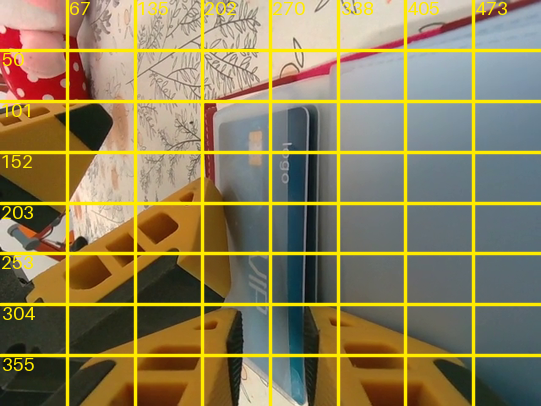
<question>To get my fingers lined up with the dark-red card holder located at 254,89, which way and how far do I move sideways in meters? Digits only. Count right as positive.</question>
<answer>-0.006</answer>
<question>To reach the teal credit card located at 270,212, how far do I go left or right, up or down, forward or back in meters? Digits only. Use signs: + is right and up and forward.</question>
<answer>-0.001, +0.021, +0.026</answer>
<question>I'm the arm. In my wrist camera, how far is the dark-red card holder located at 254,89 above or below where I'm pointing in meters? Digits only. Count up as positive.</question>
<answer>+0.056</answer>
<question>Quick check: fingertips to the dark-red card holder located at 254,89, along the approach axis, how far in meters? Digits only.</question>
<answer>0.054</answer>
